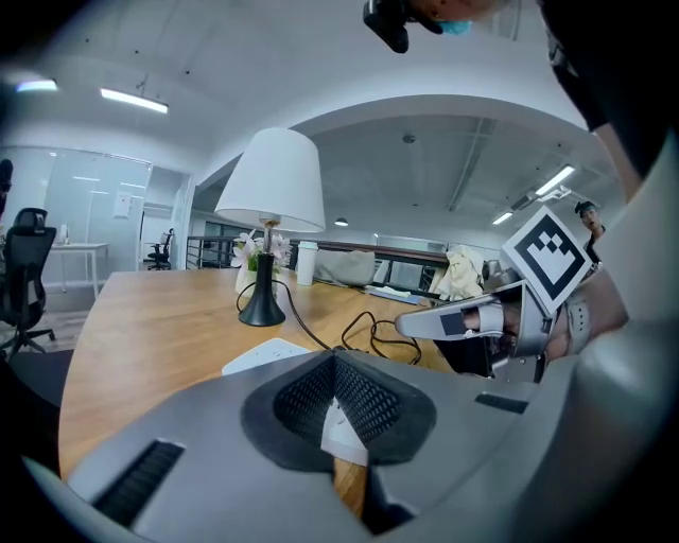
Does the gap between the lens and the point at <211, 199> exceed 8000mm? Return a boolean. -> false
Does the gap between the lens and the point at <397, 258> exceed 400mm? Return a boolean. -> true
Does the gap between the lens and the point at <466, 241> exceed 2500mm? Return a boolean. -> true
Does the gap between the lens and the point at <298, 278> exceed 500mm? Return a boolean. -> true
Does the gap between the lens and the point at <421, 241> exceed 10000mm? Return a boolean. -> false
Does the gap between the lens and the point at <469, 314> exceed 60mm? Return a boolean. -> true
